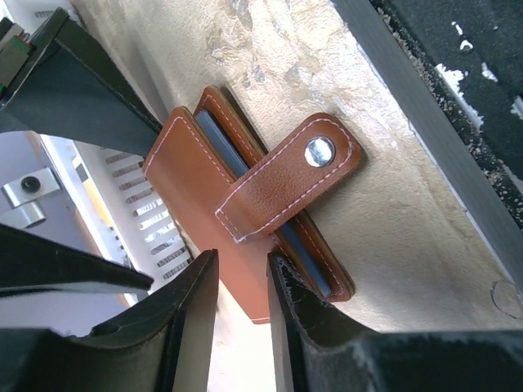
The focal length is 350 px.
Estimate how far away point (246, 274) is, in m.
0.166
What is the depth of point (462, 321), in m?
0.107
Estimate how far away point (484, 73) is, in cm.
7.2
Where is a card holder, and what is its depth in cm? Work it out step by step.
Pixel: (224, 207)
Edges: (202, 95), (351, 295)
Size in pixels = sqrt((351 - 202)^2 + (295 - 95)^2) = 249 px
True size: about 9.8 cm
Depth = focal length * true size / size in pixels = 350 * 9.8 / 249 = 13.8 cm
